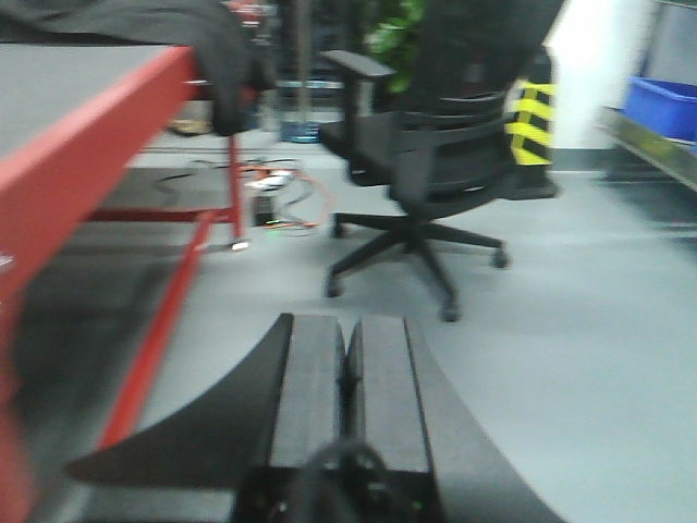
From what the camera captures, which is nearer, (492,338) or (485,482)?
(485,482)

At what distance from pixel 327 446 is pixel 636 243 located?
2257 mm

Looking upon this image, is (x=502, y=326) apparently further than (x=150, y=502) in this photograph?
Yes

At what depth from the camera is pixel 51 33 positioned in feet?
3.474

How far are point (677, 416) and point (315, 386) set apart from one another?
1.468m

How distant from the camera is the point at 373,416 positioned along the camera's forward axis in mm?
87

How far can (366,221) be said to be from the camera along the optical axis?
1.865m

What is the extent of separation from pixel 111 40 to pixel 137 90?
0.344 m

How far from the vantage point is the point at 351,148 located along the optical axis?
4.875 feet

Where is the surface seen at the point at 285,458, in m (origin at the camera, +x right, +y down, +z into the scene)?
(-0.007, 0.032, 0.080)

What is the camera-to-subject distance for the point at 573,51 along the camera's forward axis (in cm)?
235.9

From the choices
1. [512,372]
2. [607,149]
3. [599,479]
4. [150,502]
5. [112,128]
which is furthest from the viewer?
[607,149]

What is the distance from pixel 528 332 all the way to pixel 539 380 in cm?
19.5

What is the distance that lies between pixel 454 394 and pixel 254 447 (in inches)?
1.55

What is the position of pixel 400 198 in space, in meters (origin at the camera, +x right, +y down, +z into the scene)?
(0.169, -0.101, 1.413)

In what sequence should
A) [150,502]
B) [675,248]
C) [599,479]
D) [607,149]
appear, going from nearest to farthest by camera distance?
[150,502], [599,479], [675,248], [607,149]

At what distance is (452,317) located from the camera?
5.020ft

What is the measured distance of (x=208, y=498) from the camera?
62 millimetres

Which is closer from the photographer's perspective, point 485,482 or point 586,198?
point 485,482

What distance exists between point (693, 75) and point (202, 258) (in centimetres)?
222.6

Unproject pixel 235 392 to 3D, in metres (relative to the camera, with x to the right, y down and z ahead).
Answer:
(-0.017, 0.026, 0.090)

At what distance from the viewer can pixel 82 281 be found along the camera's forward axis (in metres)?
1.653

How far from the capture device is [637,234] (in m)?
2.094
